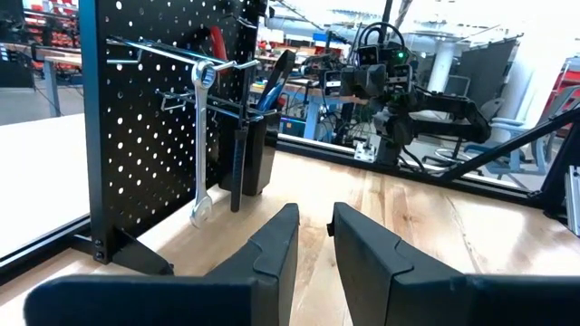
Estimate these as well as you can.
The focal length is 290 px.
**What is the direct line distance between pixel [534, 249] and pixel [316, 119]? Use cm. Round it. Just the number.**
195

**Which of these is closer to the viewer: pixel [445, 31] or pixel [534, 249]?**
pixel [534, 249]

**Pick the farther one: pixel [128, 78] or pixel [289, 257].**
pixel [128, 78]

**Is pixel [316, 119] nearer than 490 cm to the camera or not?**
yep

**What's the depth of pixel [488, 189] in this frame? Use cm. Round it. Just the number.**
68

